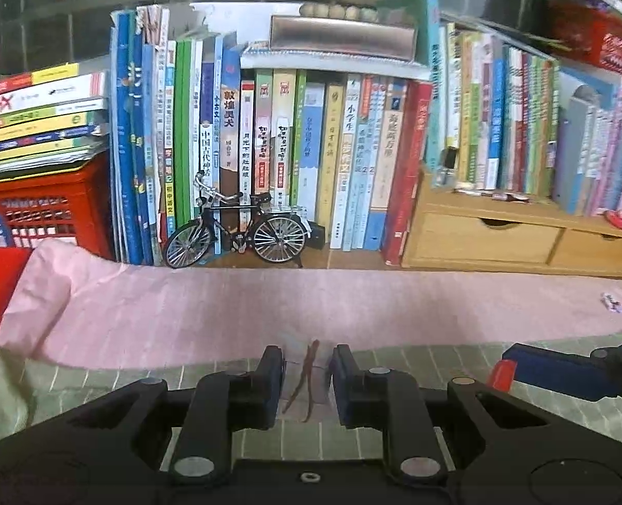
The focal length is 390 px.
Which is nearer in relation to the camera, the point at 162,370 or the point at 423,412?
the point at 423,412

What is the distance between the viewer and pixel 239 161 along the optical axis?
1.379 ft

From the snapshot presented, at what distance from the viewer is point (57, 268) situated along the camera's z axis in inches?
14.77

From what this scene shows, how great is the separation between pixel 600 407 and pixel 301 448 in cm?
31.7

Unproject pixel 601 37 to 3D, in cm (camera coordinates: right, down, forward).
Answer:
(41.8, -31.4, 37.3)

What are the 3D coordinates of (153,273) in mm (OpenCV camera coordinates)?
(-184, 24, 428)

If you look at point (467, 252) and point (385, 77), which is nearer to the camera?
point (385, 77)

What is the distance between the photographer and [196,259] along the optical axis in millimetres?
451

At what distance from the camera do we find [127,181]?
1.264 feet

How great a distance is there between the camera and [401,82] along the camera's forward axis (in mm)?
392

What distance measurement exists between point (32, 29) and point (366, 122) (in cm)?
65.8

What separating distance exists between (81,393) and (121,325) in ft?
0.30

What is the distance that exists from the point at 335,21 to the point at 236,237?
274 millimetres

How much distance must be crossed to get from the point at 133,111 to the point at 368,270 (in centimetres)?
32.5

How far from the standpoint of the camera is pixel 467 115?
0.45 m

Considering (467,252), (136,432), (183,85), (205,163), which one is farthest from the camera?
(467,252)

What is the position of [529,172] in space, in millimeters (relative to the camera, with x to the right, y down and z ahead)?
(321, -120, 499)

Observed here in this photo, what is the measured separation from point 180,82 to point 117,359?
27.9 cm

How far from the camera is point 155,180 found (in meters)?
0.39

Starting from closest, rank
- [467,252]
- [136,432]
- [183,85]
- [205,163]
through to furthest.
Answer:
[136,432] → [183,85] → [205,163] → [467,252]

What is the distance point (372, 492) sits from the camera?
0.05 metres

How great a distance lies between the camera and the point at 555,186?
19.59 inches

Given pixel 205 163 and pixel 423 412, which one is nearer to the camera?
pixel 423 412
